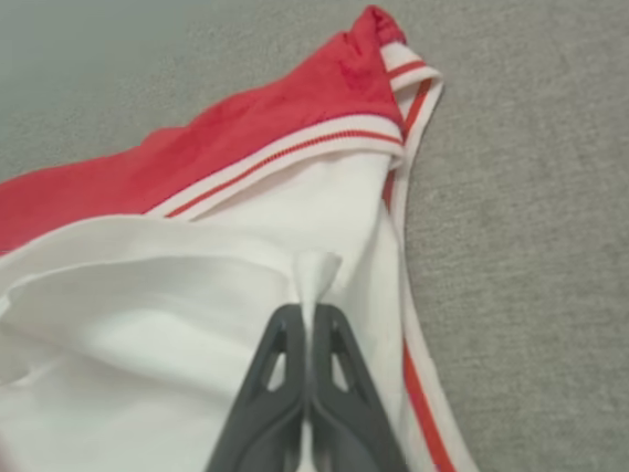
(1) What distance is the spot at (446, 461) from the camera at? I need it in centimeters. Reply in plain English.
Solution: That's 10.8 centimetres.
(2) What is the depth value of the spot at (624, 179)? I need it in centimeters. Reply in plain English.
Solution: 13.6 centimetres.
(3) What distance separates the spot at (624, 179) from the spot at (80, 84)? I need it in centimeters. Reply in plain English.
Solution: Roughly 29.8 centimetres.
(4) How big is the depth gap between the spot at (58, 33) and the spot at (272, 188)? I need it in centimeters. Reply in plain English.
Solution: It's 60.6 centimetres farther away.
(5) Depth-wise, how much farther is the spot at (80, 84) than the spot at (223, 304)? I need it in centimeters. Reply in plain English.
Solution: By about 19.9 centimetres.
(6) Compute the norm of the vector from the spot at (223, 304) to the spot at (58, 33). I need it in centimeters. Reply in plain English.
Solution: About 77.2 centimetres, straight-line.
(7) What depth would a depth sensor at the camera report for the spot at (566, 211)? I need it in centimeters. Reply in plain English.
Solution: Roughly 13.7 centimetres from the viewpoint.
